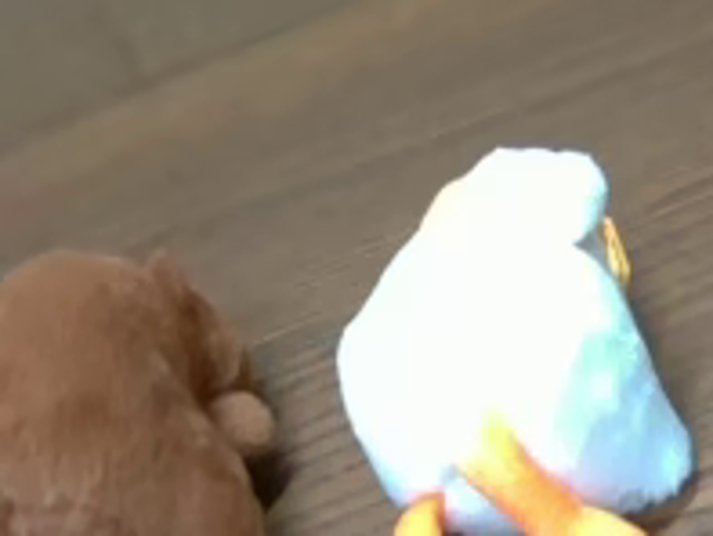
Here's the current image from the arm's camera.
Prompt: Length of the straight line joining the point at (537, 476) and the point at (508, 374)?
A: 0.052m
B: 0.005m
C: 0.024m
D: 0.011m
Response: C

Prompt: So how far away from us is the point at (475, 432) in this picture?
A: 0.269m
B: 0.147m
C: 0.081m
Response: A

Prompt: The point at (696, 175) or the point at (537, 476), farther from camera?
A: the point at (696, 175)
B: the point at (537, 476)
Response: A

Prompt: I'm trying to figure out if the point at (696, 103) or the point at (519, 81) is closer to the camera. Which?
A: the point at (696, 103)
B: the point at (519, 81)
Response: A

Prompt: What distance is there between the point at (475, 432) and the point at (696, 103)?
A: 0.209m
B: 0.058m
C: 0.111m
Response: A

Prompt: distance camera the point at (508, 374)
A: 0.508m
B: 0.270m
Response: B

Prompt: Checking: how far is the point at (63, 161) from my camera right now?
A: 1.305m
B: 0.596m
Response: B

